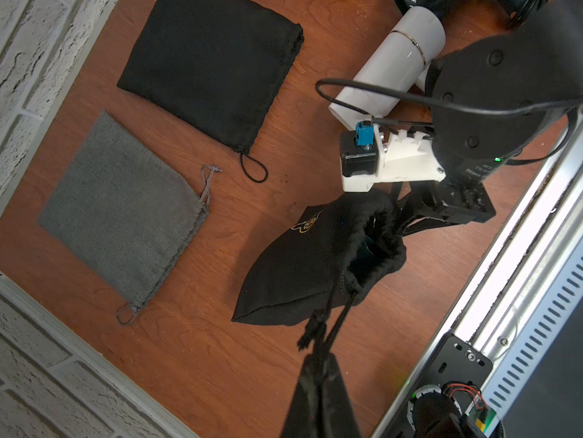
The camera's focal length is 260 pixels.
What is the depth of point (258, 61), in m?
0.391
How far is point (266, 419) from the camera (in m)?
0.393
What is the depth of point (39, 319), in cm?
44.7
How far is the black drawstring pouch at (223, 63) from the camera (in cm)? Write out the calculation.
Physical size ≈ 19.8 cm
Endpoints: (193, 126), (254, 3)
Size in the image = √((254 - 193)² + (126 - 3)²) = 137 px
Depth = focal length · physical size / size in the image = 260 · 19.8 / 137 = 37.6 cm
